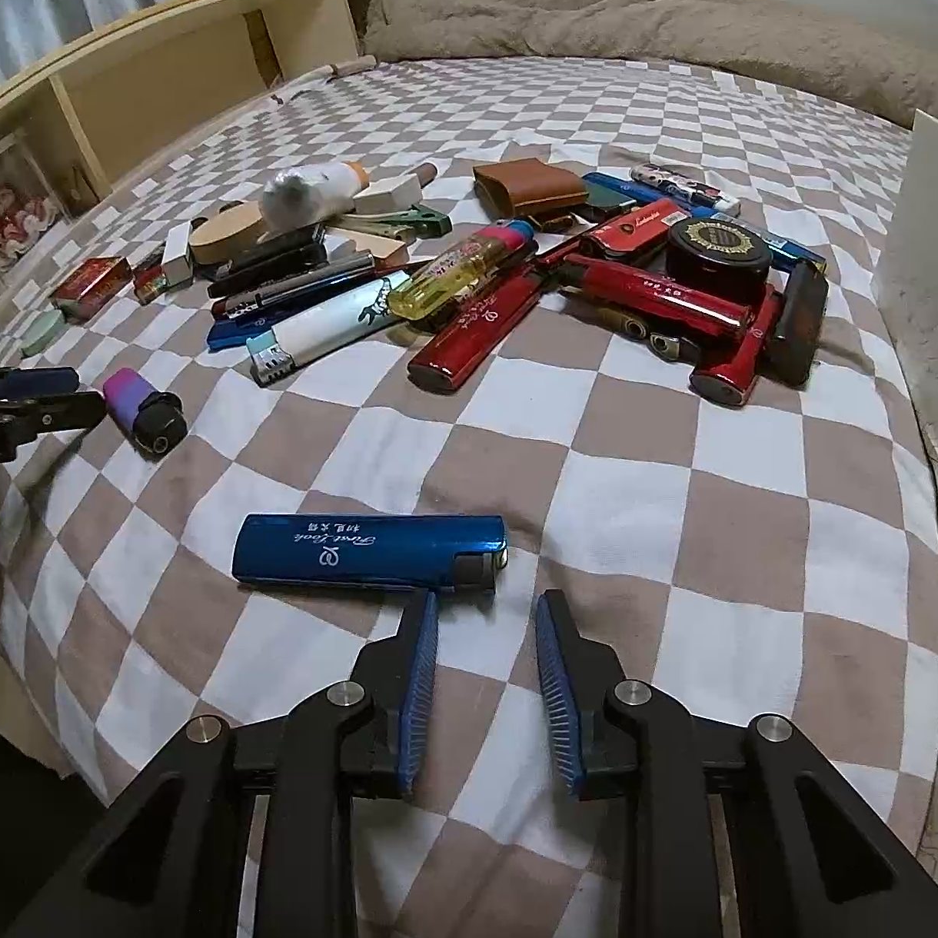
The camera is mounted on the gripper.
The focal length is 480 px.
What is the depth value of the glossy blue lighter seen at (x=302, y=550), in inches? about 4.9 in
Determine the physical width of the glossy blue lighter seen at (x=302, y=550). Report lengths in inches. about 0.8 in
